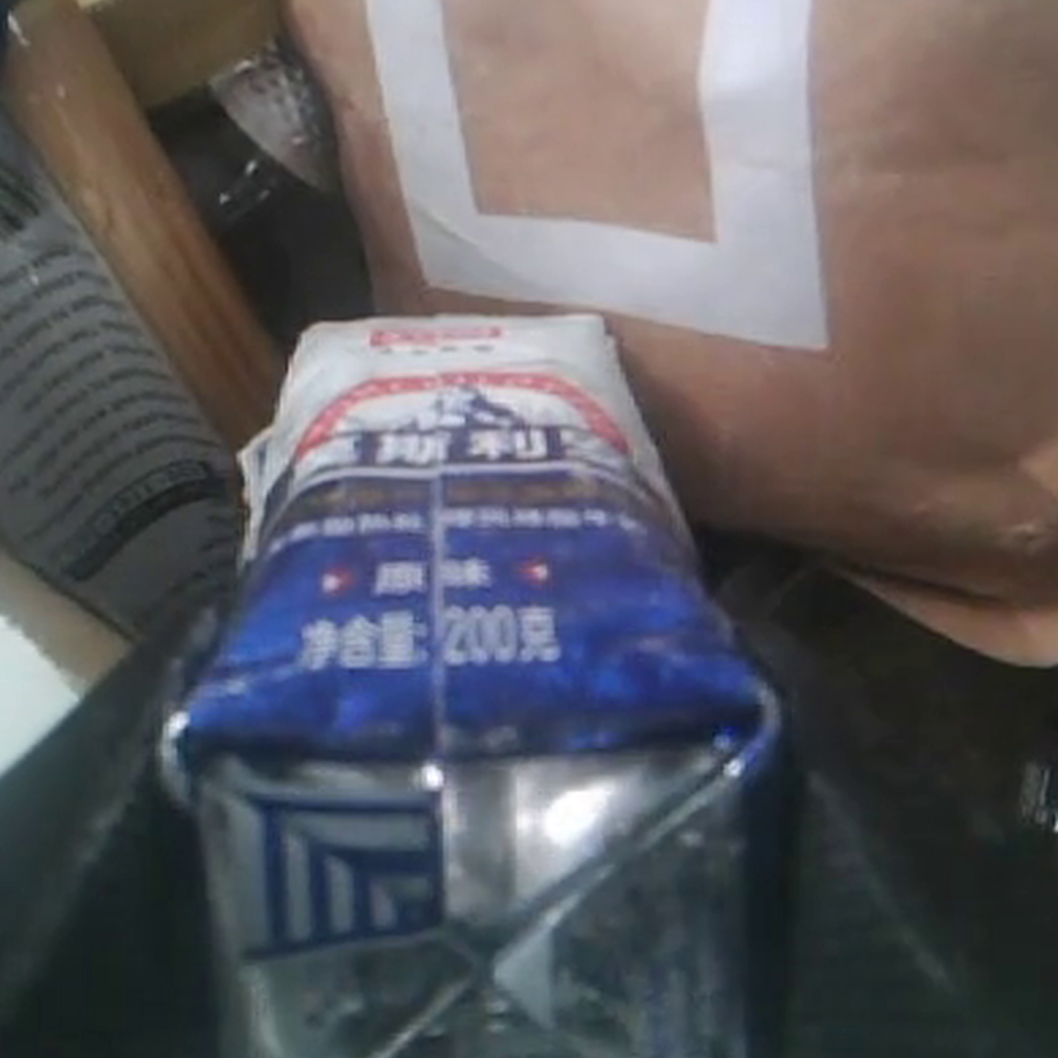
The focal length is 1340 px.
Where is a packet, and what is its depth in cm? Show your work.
Position in the image: (477, 749)
Edges: (183, 694), (771, 694)
Size in the image = 771 - 183 = 588 px
Physical size ≈ 4.0 cm
Distance = focal length × physical size / size in the image = 1340 × 4.0 / 588 = 9.1 cm
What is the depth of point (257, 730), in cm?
8.7
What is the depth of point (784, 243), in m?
0.164
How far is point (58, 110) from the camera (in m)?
0.191
